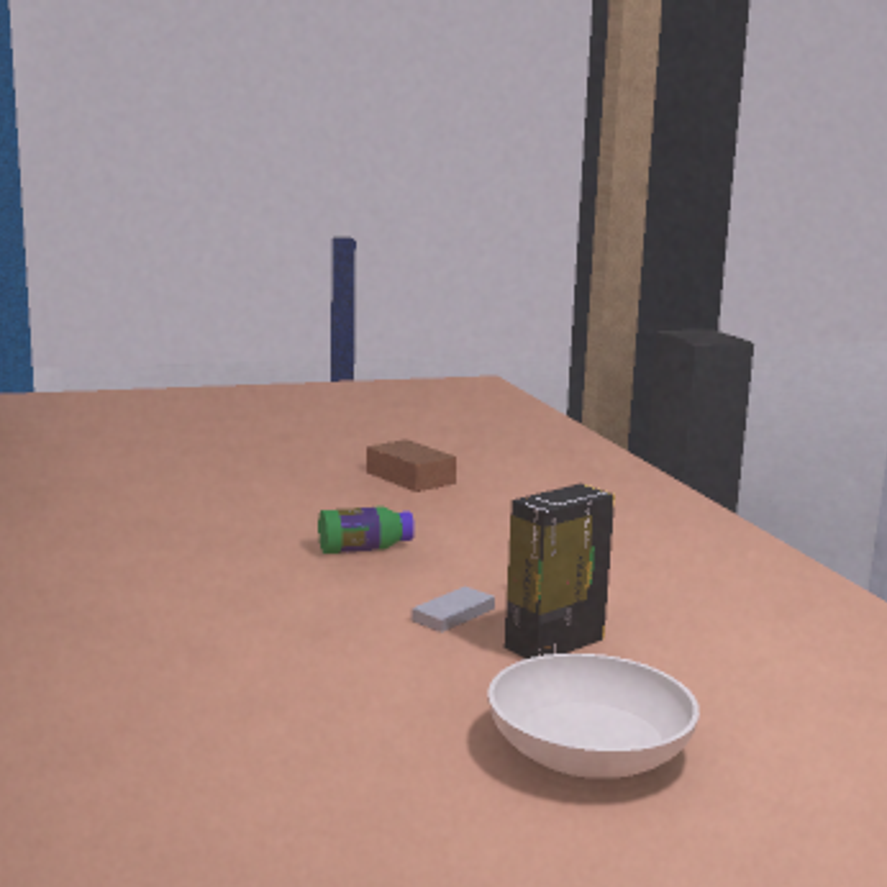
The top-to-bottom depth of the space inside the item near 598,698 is 3.0 centimetres.
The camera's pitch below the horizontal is 15 deg.
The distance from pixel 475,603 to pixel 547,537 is 14.3 centimetres.
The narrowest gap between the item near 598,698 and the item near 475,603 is 14.3 centimetres.
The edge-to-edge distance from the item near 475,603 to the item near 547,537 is 5.8 centimetres.
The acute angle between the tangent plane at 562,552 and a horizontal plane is 90 deg.
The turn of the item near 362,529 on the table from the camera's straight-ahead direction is 72 deg.
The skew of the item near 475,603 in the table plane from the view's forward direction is 40 deg.
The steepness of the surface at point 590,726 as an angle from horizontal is 0 deg.
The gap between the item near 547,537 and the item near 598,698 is 6.0 centimetres.
